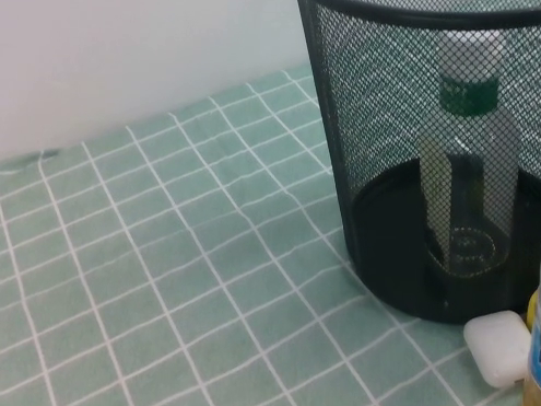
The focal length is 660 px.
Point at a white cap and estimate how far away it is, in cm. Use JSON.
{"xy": [470, 53], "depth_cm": 33.9}
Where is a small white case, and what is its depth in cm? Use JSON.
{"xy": [496, 337], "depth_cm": 45.2}
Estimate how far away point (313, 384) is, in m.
0.46
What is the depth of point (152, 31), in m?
0.69
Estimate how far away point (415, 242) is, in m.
0.49
